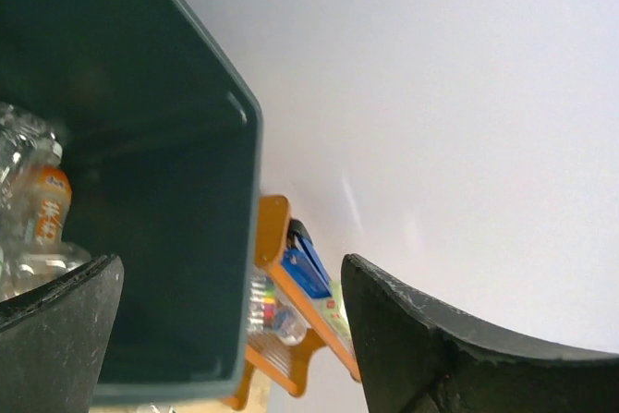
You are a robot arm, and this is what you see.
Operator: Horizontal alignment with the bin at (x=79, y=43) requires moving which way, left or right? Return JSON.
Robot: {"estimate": "left"}
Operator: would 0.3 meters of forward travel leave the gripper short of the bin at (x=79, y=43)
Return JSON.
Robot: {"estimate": false}
